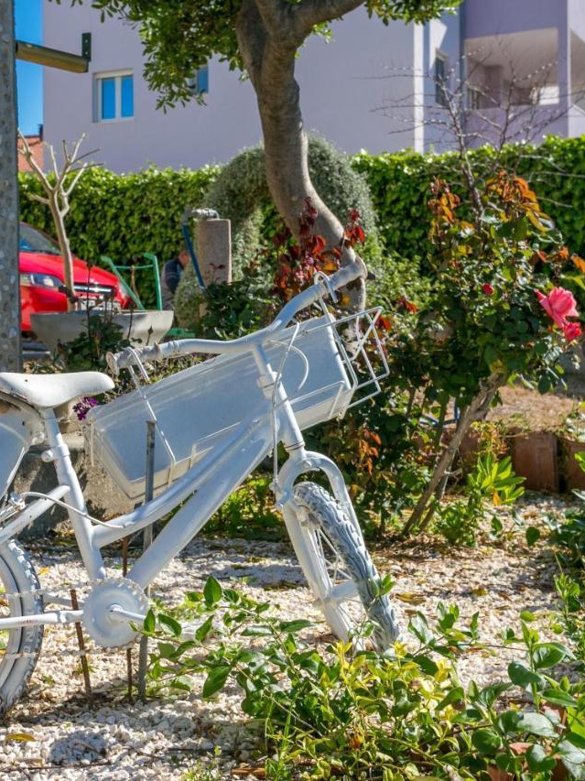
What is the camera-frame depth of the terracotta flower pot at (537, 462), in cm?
611.3
